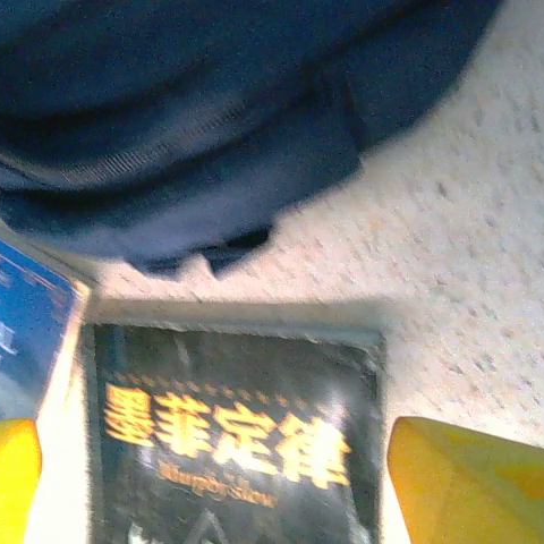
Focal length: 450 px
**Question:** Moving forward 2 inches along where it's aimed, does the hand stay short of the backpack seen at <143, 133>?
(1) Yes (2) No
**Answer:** (1) Yes

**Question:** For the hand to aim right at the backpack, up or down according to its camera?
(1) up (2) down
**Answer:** (1) up

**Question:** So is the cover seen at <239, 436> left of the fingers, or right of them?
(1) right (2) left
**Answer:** (1) right

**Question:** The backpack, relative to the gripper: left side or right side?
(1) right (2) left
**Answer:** (2) left

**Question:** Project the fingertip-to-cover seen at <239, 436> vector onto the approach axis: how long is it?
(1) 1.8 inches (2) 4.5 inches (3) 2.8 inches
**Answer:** (3) 2.8 inches

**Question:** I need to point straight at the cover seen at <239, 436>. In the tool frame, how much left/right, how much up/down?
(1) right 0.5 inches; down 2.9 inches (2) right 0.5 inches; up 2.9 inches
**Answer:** (1) right 0.5 inches; down 2.9 inches

